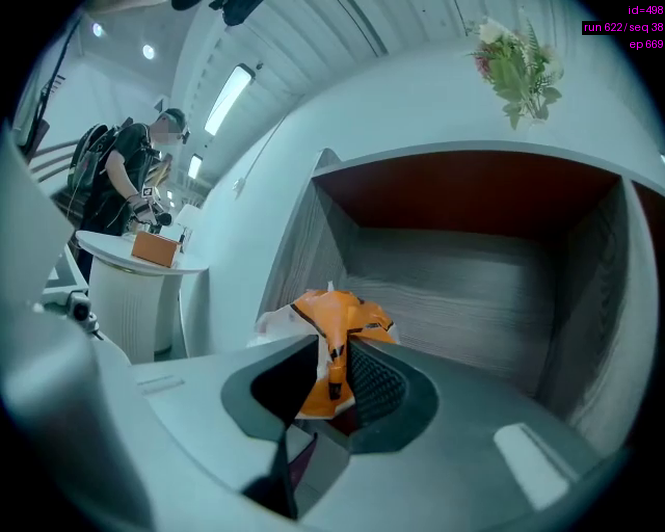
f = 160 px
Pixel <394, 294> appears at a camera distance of 20.5 centimetres.
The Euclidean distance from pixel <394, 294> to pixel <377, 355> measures 14.9 centimetres.
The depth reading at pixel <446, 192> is 12.6 centimetres.
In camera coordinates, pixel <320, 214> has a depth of 19.4 centimetres.
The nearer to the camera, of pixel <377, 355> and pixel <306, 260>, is pixel <377, 355>.
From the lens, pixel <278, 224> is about 45.9 centimetres away.
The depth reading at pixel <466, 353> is 13.1 centimetres.
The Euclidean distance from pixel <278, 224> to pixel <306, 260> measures 32.4 centimetres.
